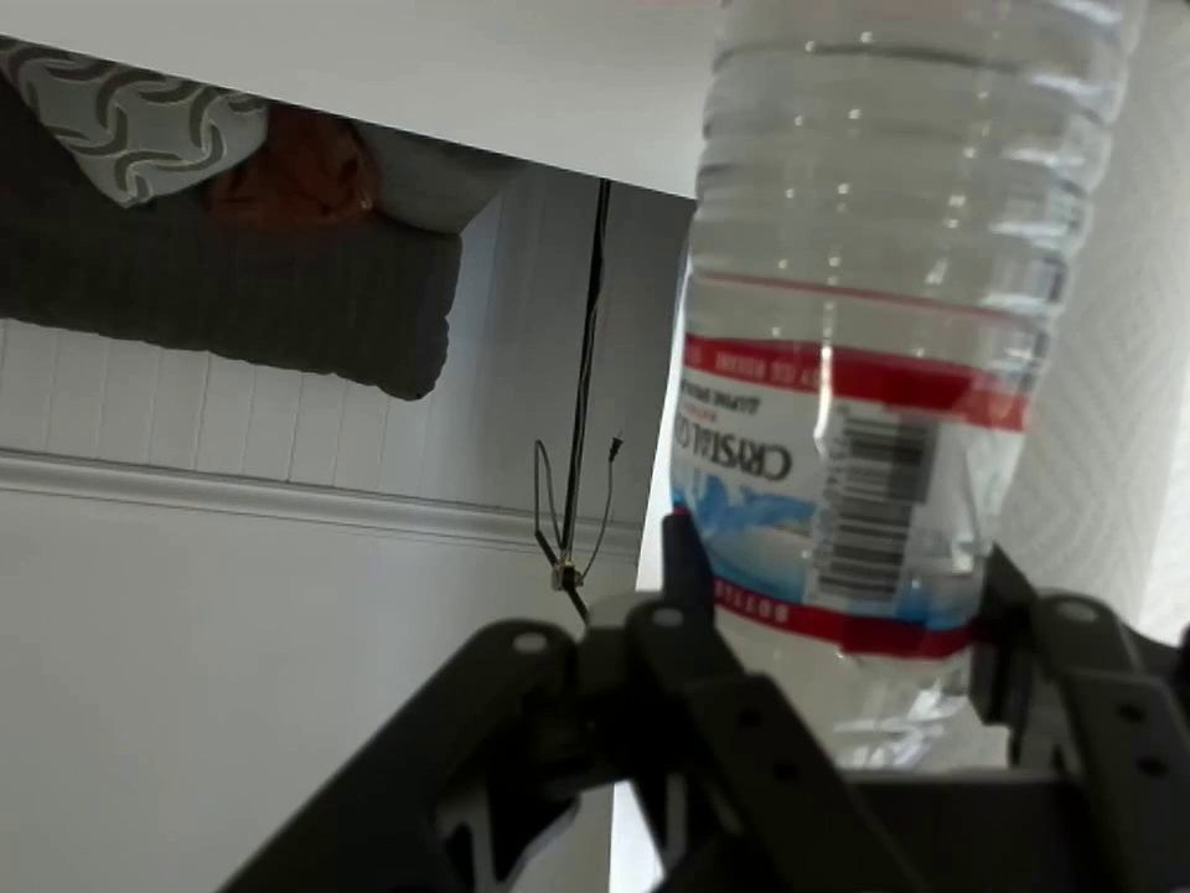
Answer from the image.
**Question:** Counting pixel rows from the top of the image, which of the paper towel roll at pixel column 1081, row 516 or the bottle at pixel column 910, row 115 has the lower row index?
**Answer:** the bottle

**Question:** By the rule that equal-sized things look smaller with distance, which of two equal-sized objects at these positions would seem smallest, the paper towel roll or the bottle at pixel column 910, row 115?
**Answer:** the paper towel roll

